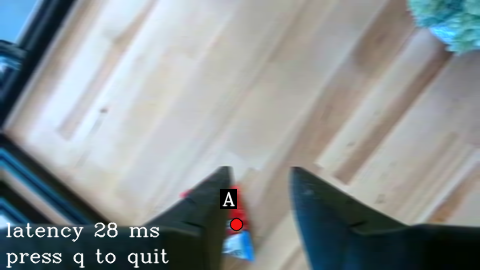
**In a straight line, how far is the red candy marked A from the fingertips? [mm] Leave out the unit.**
188

